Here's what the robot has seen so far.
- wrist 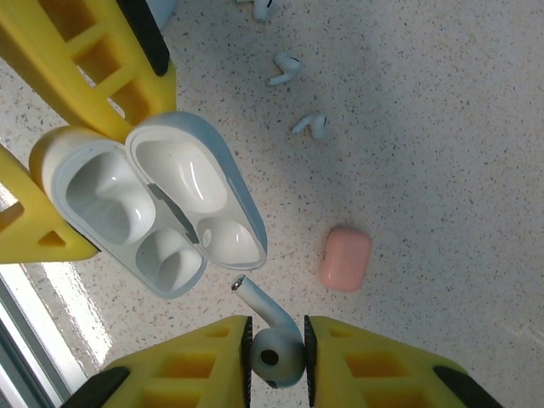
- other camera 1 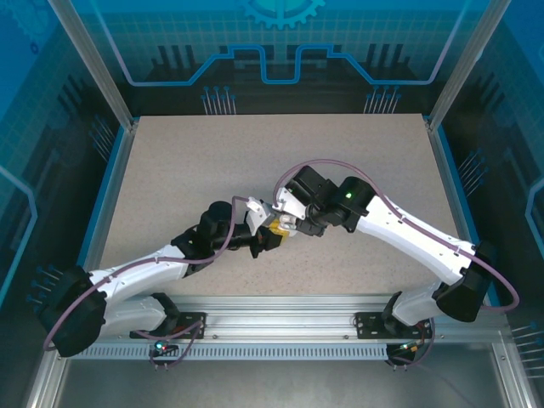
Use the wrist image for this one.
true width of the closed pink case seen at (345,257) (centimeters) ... 4.4
